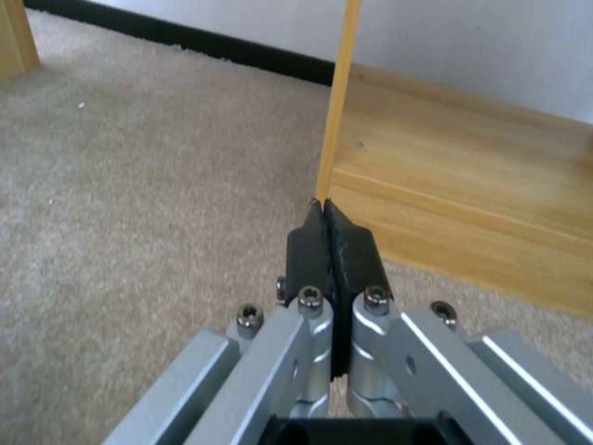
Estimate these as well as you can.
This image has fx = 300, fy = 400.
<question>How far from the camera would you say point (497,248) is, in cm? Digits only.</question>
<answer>38.1</answer>
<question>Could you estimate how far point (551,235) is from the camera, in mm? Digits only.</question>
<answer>363</answer>
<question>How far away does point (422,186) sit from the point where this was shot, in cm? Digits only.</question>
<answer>37.6</answer>
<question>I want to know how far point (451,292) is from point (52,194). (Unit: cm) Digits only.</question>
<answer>53.8</answer>
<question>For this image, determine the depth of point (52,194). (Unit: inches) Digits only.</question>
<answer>15.7</answer>
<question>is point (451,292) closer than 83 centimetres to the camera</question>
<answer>yes</answer>
